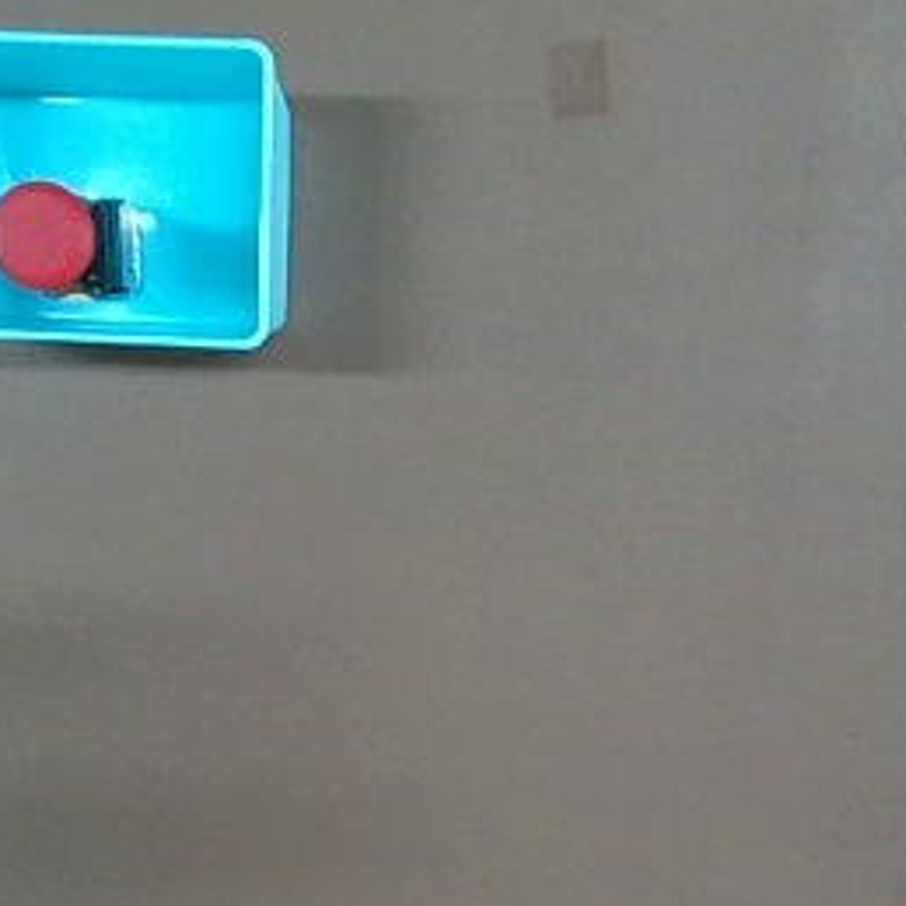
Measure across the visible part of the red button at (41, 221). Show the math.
Real size: about 3.9 cm
Opposite edges: (41, 183), (41, 292)
Size in pixels = 292 - 183 = 109 px
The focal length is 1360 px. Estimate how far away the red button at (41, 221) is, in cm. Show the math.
Distance from the camera = focal length * real size / size in pixels = 1360 * 3.9 / 109 = 48.7 cm
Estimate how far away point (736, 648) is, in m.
0.58
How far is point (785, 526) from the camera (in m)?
0.57
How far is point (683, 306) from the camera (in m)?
0.56
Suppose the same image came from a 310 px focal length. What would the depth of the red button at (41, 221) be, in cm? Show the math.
Distance from the camera = focal length * real size / size in pixels = 310 * 3.9 / 109 = 11.1 cm
